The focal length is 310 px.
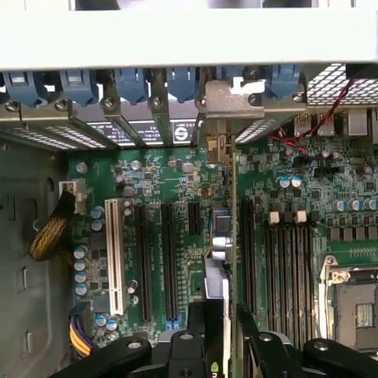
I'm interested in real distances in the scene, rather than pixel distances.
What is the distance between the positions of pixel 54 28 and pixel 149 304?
206 mm

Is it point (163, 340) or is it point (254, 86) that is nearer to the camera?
point (163, 340)

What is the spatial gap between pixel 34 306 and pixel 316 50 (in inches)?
8.01

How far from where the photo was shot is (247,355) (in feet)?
0.32

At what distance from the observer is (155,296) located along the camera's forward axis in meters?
0.24

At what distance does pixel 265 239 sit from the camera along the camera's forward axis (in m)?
0.24

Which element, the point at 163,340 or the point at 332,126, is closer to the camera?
the point at 163,340

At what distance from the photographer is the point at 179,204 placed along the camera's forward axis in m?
0.24

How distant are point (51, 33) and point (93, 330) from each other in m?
0.22

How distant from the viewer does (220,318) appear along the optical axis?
119mm

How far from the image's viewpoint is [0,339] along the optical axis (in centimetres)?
15.6

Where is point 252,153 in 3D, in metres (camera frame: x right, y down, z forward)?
(0.050, -0.028, 0.246)

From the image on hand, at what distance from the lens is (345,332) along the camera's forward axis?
0.25m

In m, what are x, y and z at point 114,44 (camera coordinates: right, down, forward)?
(-0.022, -0.043, 0.091)

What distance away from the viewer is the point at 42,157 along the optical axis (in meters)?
0.22

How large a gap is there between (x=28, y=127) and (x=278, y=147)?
0.18 meters

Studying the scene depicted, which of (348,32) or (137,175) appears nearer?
(348,32)
